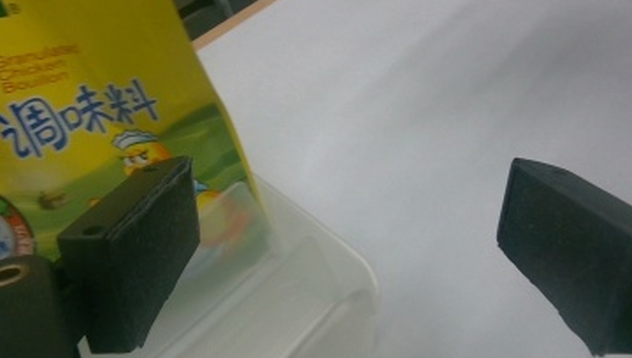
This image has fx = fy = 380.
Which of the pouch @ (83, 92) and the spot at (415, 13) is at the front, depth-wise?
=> pouch @ (83, 92)
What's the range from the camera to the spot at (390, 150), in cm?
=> 26.7
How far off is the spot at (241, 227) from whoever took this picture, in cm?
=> 19.6
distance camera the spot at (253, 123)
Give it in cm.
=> 32.2
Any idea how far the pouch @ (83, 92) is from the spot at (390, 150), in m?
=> 0.185
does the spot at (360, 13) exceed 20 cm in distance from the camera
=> yes
